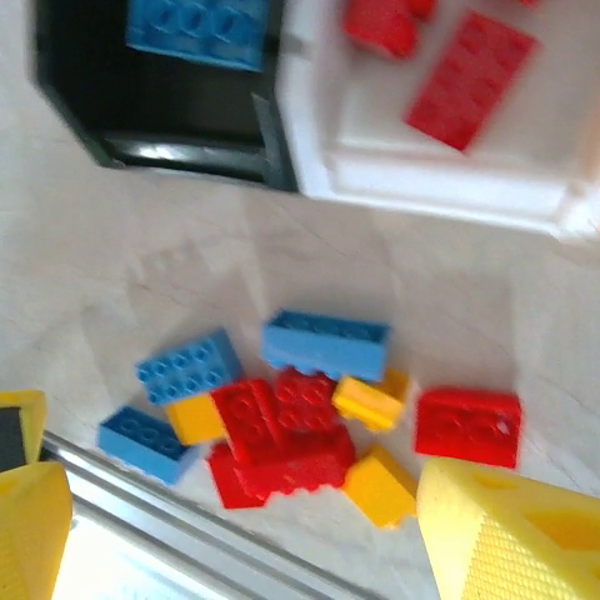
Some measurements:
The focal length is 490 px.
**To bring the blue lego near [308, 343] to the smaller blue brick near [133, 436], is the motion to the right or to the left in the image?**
Left

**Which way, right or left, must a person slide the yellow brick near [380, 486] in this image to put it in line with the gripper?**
Left

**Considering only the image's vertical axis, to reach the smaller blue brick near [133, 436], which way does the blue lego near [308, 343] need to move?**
Down

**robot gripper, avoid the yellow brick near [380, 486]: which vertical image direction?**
Up

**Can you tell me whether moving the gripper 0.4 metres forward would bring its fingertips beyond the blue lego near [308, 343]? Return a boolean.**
True

